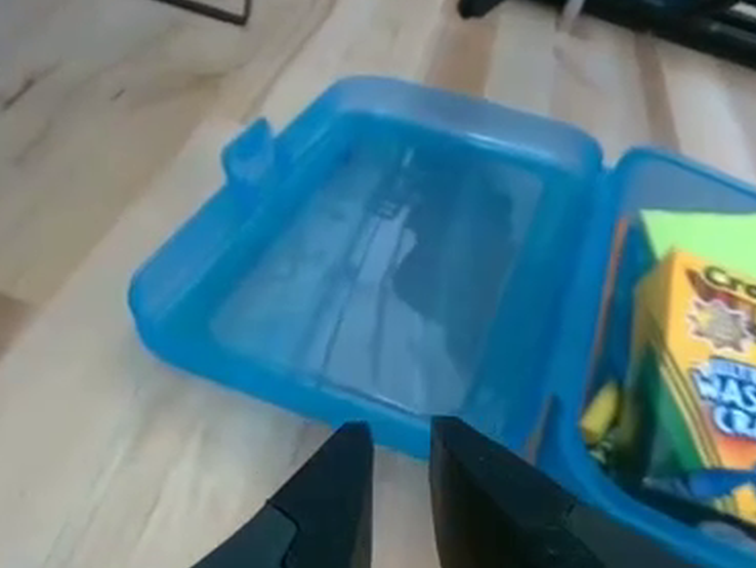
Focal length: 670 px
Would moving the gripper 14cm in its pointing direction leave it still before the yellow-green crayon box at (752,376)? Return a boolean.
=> False
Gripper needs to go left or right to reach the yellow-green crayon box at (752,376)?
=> Relative to the gripper, the yellow-green crayon box at (752,376) is on the right.
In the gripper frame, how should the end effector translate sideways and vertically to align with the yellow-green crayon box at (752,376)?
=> Aligning the claw with the yellow-green crayon box at (752,376) in the end effector's frame takes 11.9cm right and 2.8cm down.
